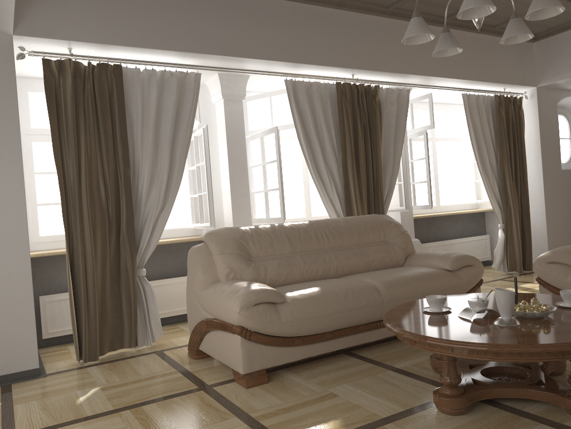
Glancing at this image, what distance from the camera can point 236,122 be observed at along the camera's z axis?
472 centimetres

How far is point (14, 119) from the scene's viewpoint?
3.31m

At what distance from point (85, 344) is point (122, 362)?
306 mm

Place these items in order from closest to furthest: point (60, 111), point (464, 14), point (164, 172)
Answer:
point (464, 14) → point (60, 111) → point (164, 172)

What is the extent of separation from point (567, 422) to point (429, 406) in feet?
1.90

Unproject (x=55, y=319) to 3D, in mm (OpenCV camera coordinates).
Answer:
(-1912, 869, 4111)

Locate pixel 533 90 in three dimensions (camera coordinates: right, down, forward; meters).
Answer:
(3.15, -1.57, 6.27)

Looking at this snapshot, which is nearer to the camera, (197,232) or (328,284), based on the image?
(328,284)

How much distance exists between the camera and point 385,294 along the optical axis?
3307mm

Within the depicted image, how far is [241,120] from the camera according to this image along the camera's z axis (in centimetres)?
474

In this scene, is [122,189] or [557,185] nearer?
[122,189]

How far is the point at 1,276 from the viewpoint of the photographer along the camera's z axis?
10.6 feet

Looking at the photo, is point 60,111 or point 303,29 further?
point 303,29

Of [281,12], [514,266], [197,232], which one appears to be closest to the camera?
[281,12]

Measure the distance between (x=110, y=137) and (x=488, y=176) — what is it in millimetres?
4423

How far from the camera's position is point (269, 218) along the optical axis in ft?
16.2

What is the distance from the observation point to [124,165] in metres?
3.76

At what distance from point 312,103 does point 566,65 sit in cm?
337

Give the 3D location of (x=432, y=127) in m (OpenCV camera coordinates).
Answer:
(1.71, -1.01, 5.76)

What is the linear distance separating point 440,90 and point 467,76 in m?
0.47

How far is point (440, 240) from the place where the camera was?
21.5 feet

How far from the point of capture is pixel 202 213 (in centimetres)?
465

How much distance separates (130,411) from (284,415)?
0.83m
